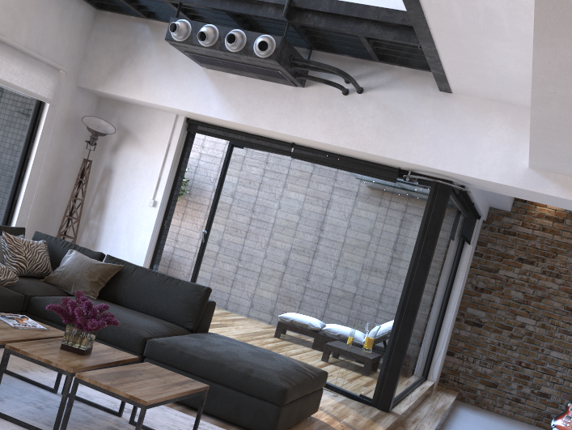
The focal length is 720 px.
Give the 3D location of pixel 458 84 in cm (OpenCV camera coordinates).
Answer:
(130, -98, 540)

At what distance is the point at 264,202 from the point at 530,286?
367 cm

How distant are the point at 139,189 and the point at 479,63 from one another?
356cm

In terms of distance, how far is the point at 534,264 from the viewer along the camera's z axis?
876 centimetres

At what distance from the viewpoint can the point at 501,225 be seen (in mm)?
8933

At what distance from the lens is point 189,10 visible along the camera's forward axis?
6.13 meters

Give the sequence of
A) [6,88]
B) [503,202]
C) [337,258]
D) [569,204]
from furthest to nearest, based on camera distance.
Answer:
1. [503,202]
2. [337,258]
3. [6,88]
4. [569,204]

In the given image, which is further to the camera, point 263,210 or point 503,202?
point 503,202

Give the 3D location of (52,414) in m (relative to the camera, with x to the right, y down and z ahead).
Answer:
(-1.22, 1.04, 3.76)

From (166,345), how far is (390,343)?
229cm

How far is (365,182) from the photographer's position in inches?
261

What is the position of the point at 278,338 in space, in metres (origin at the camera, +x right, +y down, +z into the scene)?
(-0.07, 1.18, 6.88)

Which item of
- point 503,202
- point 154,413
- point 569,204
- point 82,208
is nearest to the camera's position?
point 154,413

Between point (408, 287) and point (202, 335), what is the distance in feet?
6.34

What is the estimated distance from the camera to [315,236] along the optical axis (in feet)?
22.5

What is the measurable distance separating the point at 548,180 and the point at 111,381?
3.61 m

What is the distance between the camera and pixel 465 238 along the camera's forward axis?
781 centimetres

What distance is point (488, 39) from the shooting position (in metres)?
4.23

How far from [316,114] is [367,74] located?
1.75ft

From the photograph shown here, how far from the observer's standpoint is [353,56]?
234 inches

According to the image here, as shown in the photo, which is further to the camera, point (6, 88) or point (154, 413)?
point (6, 88)

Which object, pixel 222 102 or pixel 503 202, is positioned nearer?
pixel 222 102

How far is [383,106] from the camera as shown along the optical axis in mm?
5865
